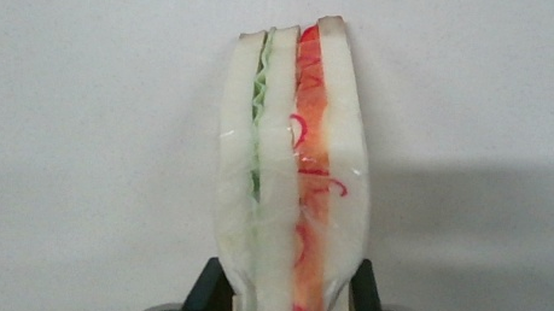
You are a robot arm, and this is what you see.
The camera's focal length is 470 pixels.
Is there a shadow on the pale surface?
Yes, there is a shadow on the pale surface.
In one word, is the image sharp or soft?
Soft
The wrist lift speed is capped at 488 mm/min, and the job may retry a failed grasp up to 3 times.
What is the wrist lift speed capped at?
The wrist lift speed is capped at 488 mm/min.
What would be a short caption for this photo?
Wrapped sandwich between dark gripper fingers
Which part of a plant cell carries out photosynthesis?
The chloroplast
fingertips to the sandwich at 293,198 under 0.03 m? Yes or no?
No
